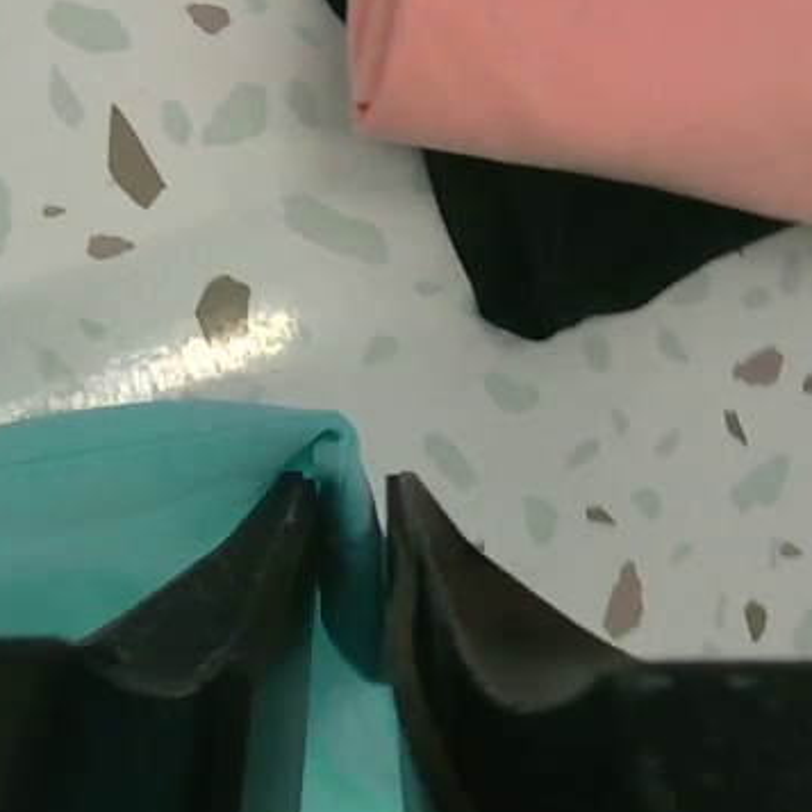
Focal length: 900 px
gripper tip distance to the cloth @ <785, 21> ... 17.1 cm
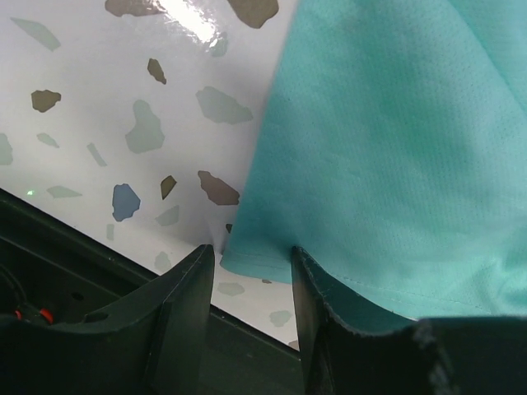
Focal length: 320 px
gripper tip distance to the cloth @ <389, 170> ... 7.0 cm
